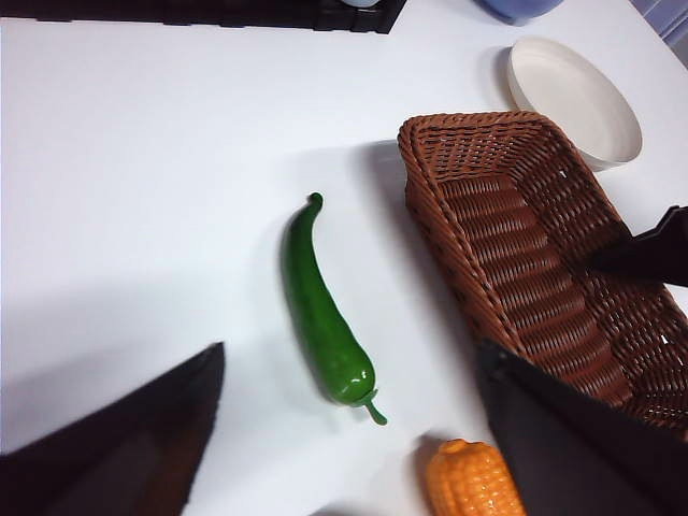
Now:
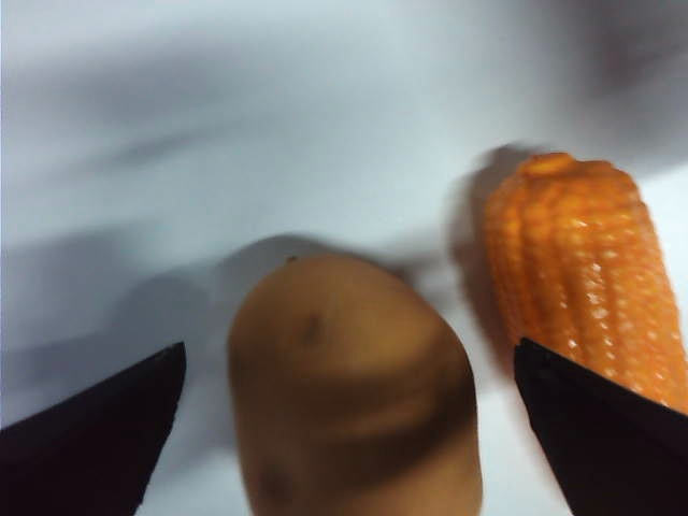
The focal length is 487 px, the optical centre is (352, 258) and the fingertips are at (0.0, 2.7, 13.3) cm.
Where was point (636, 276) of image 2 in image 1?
[510, 503]
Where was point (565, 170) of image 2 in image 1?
[463, 449]
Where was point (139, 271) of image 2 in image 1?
out of view
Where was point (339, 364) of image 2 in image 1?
out of view
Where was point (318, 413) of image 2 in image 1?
out of view
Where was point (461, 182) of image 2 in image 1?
[408, 457]
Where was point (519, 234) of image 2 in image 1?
[449, 489]
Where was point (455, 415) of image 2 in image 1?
out of view
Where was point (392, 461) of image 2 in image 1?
out of view
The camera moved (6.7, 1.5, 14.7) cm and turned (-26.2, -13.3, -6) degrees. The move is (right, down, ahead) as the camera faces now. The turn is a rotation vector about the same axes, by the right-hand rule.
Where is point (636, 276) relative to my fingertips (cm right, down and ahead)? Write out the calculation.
Match in image 1: (510, 503)
Lens distortion: small
Without the rotation = (510, 503) rotated by (26.2, 13.3, 6) degrees = (604, 293)
Shift in x = 604 - 636 = -32 px
Pixels from centre = 604 - 352 = 252 px
Depth = (focal length * move right - pixels from centre * move ahead) / shift = (487 * 6.7 - 252 * 14.7) / (-32) = (3262.9 - 3704.4) / (-32) = -441.5 / (-32) = 13.8 cm
Right of the camera = (x - centre x) * depth / focal length = (636 - 352) * 13.8 / 487 = 8.0 cm
Down from the camera = (y - centre y) * depth / focal length = (276 - 258) * 13.8 / 487 = 0.5 cm
From the fingertips = (right, down, depth) - fingertips = (8.0, 0.5, 13.8) - (0.0, 2.7, 13.3) = (8.0, -2.2, 0.5) cm
Is that point where the fingertips would close? no
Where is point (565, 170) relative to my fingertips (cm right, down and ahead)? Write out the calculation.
Match in image 1: (463, 449)
Lens distortion: small
Without the rotation = (463, 449) rotated by (26.2, 13.3, 6) degrees = (569, 238)
Shift in y = 238 - 170 = 68 px
Pixels from centre = 238 - 258 = -20 px
Depth = (focal length * move down - pixels from centre * move ahead) / shift = (487 * 1.5 - (-20) * 14.7) / 68 = (730.5 - (-294)) / 68 = 1024.5 / 68 = 15.1 cm
Right of the camera = (x - centre x) * depth / focal length = (565 - 352) * 15.1 / 487 = 6.6 cm
Down from the camera = (y - centre y) * depth / focal length = (170 - 258) * 15.1 / 487 = -2.7 cm
From the fingertips = (right, down, depth) - fingertips = (6.6, -2.7, 15.1) - (0.0, 2.7, 13.3) = (6.6, -5.4, 1.8) cm
Is that point where the fingertips would close? no
